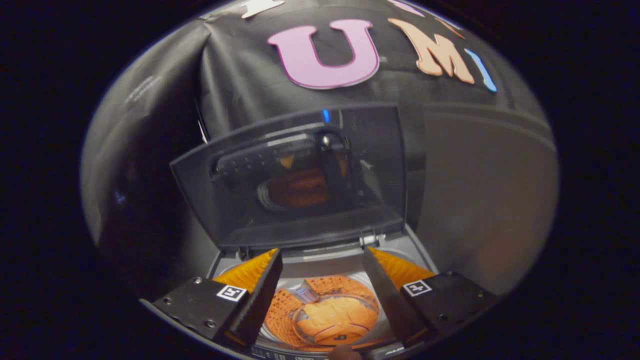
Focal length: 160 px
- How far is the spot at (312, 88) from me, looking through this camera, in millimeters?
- About 364mm.
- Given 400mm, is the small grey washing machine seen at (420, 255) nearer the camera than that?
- Yes.
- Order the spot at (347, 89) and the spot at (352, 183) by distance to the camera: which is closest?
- The spot at (352, 183).
